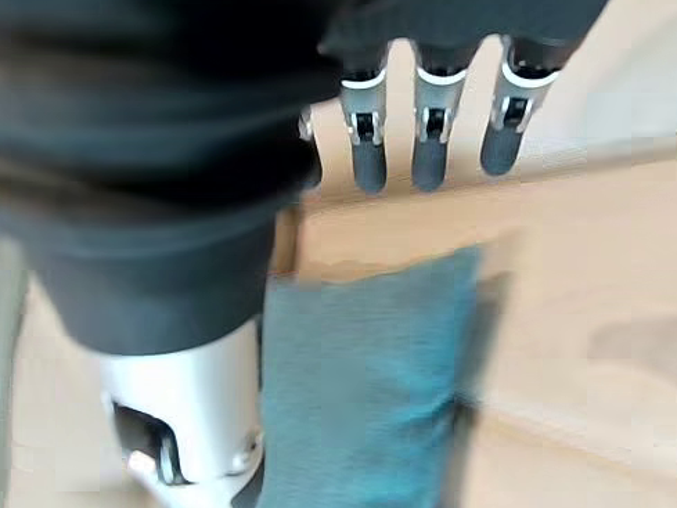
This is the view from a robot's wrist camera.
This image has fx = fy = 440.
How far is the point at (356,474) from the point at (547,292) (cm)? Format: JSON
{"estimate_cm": 19.1}
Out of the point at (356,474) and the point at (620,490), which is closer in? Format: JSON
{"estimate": "point at (620,490)"}
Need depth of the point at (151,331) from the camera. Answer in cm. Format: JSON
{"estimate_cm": 6.1}
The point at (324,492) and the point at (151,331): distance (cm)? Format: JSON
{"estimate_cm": 31.4}
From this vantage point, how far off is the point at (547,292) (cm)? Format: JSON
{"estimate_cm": 30.1}
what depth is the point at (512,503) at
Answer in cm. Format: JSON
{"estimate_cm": 29.1}
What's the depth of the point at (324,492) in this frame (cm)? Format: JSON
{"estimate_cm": 32.4}
